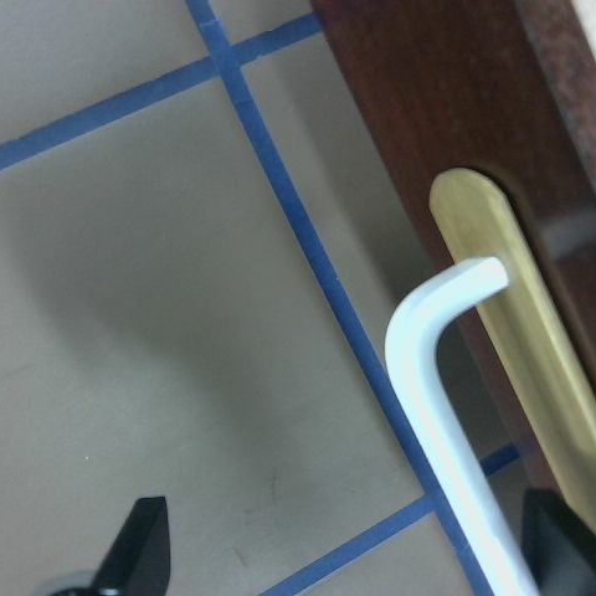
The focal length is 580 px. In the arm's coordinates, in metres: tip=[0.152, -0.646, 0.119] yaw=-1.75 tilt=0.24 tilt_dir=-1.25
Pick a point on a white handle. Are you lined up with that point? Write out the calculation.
White handle: pixel (431, 307)
Spot straight below the gripper: (270, 420)
Error right in the picture ≈ 0.017 m
Error up in the picture ≈ 0.056 m
Picture right, in the arm's axes = (cos(yaw), sin(yaw)) = (cos(-1.75), sin(-1.75)) = (-0.178, -0.984)
Picture up, in the arm's axes = (-sin(yaw), cos(yaw)) = (0.984, -0.178)
Move = error right × picture right + error up × picture up = 0.017 × (-0.178, -0.984) + 0.056 × (0.984, -0.178) = (0.052, -0.027) m
Target = tip + move = (0.152, -0.646) + (0.052, -0.027) = (0.204, -0.673) m
Length of the move = √(0.052² + (-0.027)²) = 0.059 m
Lined up (within 0.02 m)? 0.059 ≥ 0.02, so no
